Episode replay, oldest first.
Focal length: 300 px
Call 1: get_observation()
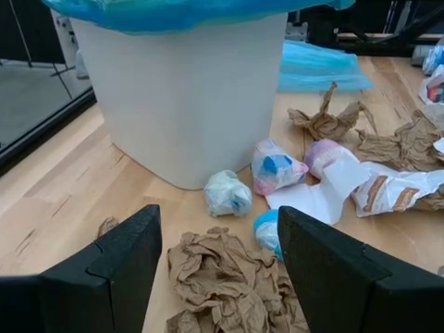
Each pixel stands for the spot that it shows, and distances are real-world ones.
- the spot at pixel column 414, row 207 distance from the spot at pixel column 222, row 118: 0.194 m.
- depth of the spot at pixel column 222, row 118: 0.283 m.
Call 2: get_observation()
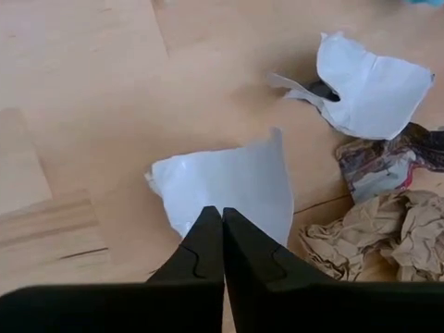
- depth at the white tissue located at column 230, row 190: 0.161 m.
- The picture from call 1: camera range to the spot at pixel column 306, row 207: 0.293 m.
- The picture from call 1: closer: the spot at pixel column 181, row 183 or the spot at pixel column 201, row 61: The spot at pixel column 201, row 61.
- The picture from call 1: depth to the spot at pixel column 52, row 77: 3.045 m.
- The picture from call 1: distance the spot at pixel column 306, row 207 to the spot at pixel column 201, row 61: 0.165 m.
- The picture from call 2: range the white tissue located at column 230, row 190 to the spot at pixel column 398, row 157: 0.098 m.
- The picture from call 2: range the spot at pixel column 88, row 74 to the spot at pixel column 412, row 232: 0.182 m.
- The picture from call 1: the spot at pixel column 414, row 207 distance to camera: 0.288 m.
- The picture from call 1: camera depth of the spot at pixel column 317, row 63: 0.522 m.
